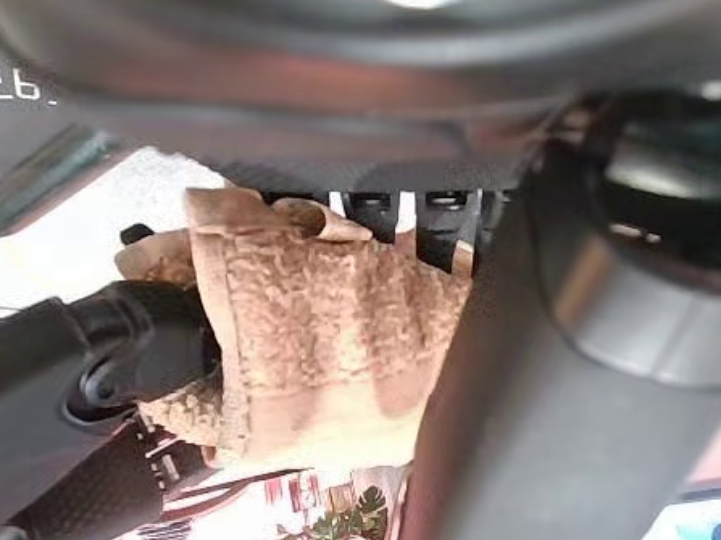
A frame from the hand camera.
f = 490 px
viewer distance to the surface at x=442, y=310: 4.5 inches.
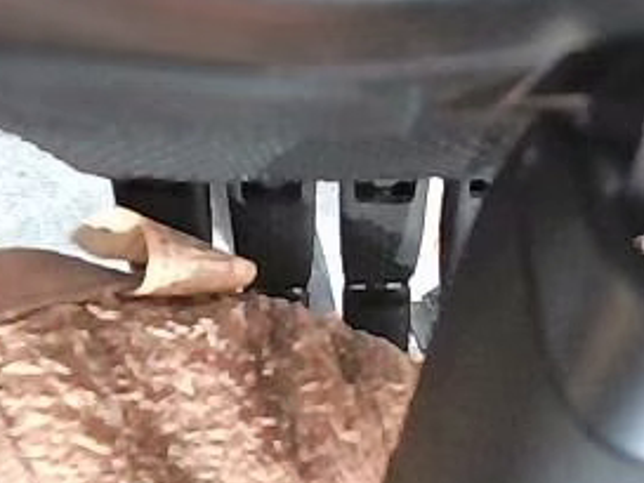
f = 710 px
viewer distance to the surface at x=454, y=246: 4.5 inches.
